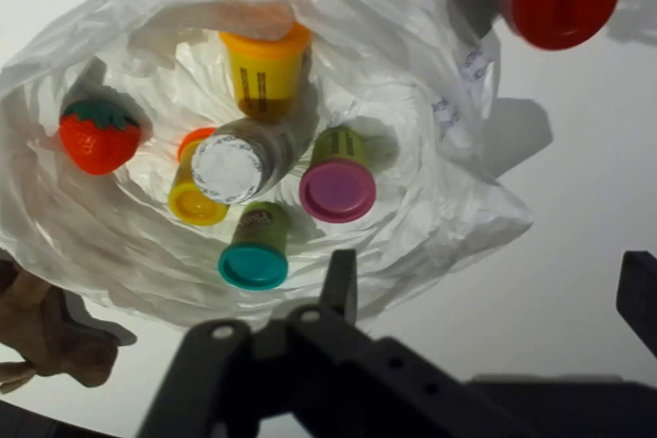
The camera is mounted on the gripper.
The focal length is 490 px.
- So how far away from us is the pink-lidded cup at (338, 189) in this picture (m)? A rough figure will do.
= 0.32
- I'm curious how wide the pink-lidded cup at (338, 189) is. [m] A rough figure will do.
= 0.04
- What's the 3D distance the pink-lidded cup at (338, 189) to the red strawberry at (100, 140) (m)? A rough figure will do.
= 0.15
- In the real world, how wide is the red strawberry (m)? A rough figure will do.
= 0.05
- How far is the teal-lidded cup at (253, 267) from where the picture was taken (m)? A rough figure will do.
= 0.37
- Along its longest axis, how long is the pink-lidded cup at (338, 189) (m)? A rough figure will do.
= 0.07
